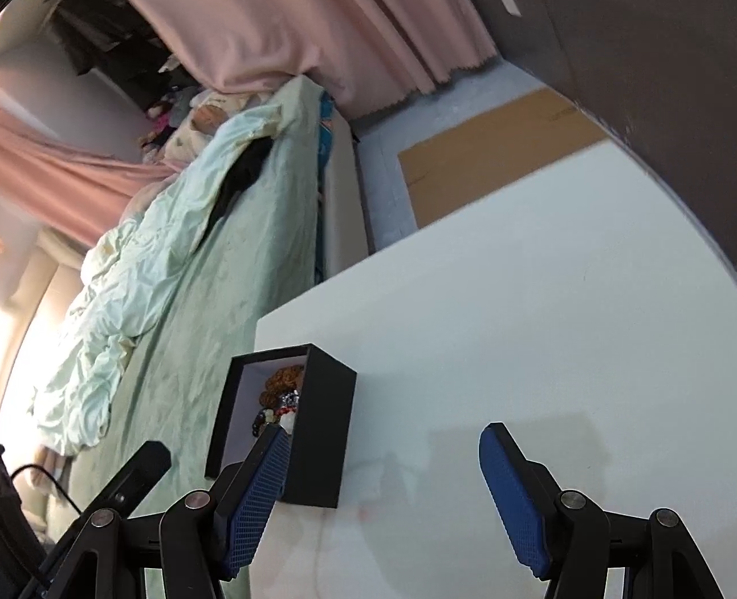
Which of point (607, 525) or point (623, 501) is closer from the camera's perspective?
point (607, 525)

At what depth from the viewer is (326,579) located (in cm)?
20.0

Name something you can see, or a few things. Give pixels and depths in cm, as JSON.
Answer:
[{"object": "tabletop", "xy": [577, 347], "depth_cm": 19.4}, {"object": "box", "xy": [320, 433], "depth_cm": 23.7}]

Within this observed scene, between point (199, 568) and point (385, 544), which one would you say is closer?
point (199, 568)

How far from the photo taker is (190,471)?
0.36 metres

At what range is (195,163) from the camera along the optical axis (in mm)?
1119

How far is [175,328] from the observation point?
1.960 ft

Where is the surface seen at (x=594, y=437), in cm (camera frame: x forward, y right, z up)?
(16.1, 13.0, -7.6)

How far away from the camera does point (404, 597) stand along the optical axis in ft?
0.55

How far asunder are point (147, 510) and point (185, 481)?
12.7 centimetres

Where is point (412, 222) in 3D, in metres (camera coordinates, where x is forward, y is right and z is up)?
(1.052, 0.133, 0.235)

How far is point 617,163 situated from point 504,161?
81.4 centimetres

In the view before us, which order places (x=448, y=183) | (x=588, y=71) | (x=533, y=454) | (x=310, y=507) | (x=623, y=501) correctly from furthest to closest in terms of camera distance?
(x=448, y=183) → (x=588, y=71) → (x=310, y=507) → (x=533, y=454) → (x=623, y=501)

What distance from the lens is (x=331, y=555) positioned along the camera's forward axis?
0.21 m

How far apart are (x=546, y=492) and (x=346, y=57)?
163.2cm

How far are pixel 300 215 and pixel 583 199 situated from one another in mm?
528

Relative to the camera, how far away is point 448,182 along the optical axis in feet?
3.47

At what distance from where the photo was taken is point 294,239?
1.974 ft
